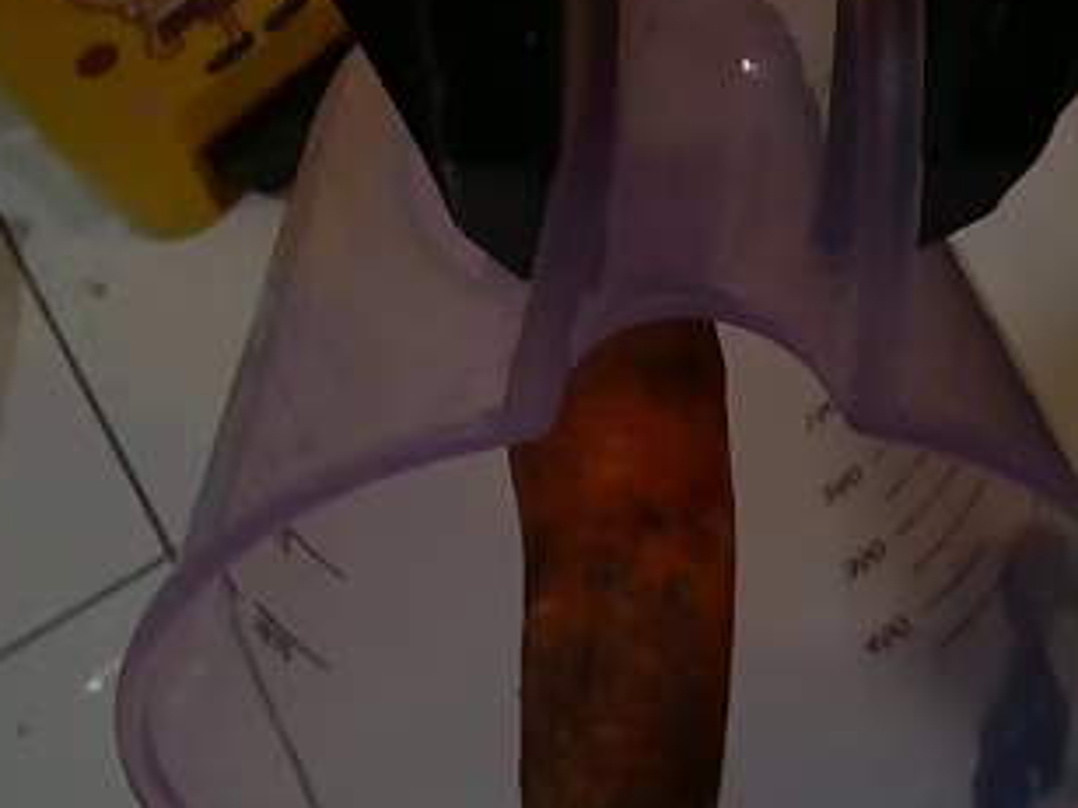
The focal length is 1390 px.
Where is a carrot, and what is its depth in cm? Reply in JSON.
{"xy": [628, 484], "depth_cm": 10.8}
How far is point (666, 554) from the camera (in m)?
0.108
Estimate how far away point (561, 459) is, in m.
0.110
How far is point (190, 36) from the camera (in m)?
0.532
